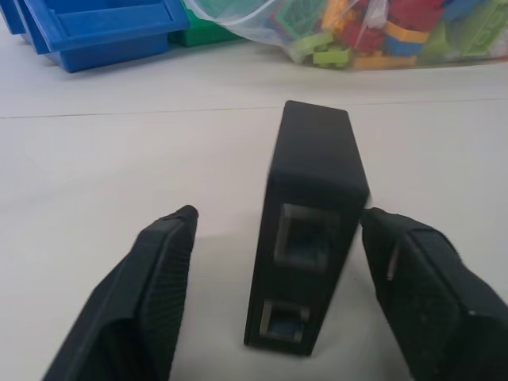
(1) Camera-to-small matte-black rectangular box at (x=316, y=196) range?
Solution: Around 2.6 inches.
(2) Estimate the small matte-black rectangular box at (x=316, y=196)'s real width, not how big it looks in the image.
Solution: Around 0.8 inches.
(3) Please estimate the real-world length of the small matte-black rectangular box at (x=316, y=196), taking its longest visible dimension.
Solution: Around 3.0 inches.
